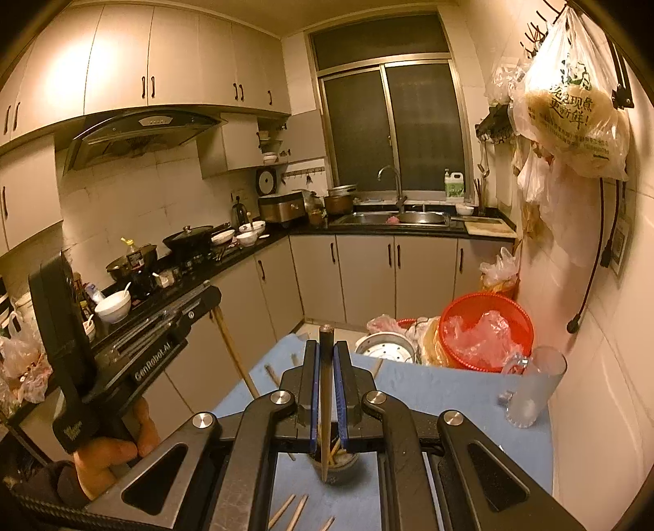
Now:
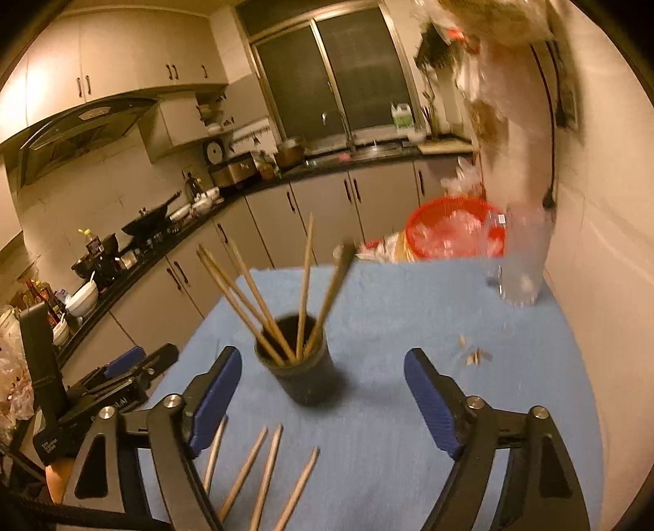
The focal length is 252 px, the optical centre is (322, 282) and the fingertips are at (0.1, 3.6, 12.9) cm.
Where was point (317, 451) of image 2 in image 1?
[332, 519]
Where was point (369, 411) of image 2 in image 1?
[377, 497]
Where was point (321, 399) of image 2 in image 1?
[343, 482]
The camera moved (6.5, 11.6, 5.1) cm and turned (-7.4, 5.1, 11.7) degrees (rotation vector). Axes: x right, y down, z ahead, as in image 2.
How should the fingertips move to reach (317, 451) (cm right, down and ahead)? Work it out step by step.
Same point in image 1: (332, 519)
Lens distortion: too large to triangulate
Depth by eye ≈ 24.3 cm
Right of the camera ≈ -0.6 cm
Down from the camera ≈ 19.5 cm
Offset = (right, down, depth) - fingertips = (-0.6, 19.5, 24.3) - (0.1, 3.6, 12.9) = (-0.7, 15.9, 11.4) cm
Between the fingers? no
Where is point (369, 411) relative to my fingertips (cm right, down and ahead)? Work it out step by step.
Same point in image 1: (377, 497)
Lens distortion: too large to triangulate
Depth by eye ≈ 27.3 cm
Right of the camera ≈ 5.7 cm
Down from the camera ≈ 15.6 cm
Offset = (right, down, depth) - fingertips = (5.7, 15.6, 27.3) - (0.1, 3.6, 12.9) = (5.6, 12.0, 14.4) cm
Between the fingers? no
